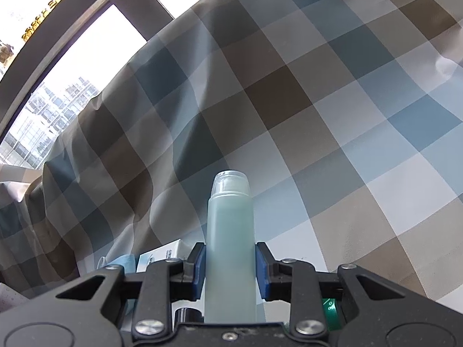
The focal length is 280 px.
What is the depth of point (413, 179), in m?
0.197
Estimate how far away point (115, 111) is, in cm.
36.9
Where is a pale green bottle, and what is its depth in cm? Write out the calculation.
Position in the image: (230, 245)
Edges: (206, 247), (254, 247)
Size in pixels = 254 - 206 = 48 px
True size ≈ 2.5 cm
Depth = focal length * true size / size in pixels = 280 * 2.5 / 48 = 14.6 cm
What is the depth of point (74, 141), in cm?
39.2
